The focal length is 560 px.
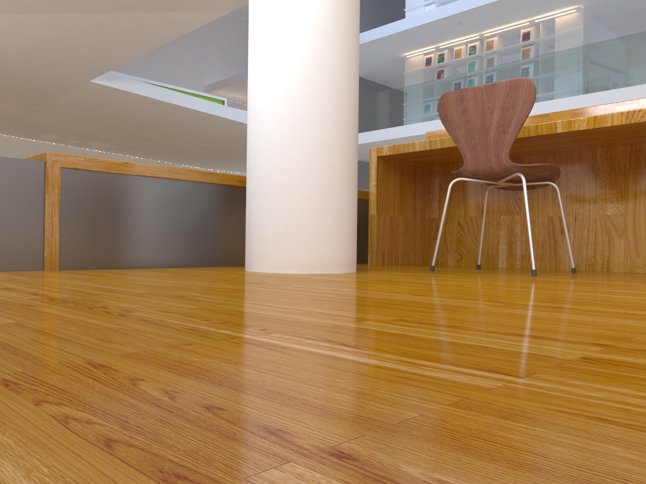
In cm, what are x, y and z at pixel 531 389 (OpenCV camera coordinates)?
(15, 10, 39)

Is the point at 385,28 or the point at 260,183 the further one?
the point at 385,28

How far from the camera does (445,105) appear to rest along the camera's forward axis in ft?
7.09

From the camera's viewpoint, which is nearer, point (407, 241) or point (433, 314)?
point (433, 314)

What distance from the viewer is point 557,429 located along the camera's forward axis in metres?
0.31

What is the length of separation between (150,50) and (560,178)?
623 cm

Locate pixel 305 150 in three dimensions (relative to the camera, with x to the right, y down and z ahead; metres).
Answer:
(-0.06, -0.32, 1.95)

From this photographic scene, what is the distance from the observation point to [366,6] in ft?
44.4

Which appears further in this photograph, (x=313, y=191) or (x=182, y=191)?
(x=182, y=191)

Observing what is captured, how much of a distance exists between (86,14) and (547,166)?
5.94 metres

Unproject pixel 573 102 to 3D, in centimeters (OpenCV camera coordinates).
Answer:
(371, -207, 828)

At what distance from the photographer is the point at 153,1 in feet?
19.6

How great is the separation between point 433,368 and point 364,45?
456 inches

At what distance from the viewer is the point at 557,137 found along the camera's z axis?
2267 mm

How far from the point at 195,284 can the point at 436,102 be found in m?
9.40

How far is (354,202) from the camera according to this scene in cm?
209

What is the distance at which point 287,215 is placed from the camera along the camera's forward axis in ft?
6.41

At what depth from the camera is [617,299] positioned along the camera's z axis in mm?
1122

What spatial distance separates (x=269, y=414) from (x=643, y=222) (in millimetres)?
2487

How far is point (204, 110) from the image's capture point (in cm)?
968

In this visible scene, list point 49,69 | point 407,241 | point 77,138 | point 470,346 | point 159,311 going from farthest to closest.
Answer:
point 77,138 > point 49,69 > point 407,241 > point 159,311 > point 470,346

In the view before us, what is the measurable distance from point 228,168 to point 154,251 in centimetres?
1318

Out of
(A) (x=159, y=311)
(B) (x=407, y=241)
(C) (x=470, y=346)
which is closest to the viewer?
(C) (x=470, y=346)
